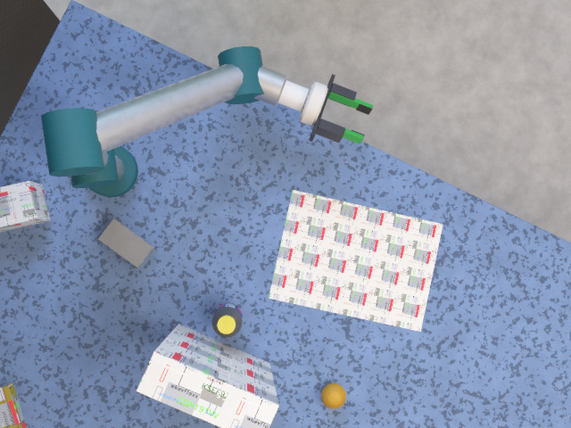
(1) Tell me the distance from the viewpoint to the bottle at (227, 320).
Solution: 3.6 ft
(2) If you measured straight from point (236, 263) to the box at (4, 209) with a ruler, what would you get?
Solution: 1.4 ft
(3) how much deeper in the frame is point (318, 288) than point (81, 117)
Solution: 1.2 ft
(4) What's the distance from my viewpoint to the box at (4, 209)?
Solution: 3.7 ft
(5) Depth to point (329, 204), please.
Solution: 4.1 ft
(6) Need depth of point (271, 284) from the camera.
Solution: 4.1 ft
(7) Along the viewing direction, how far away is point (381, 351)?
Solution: 4.1 ft
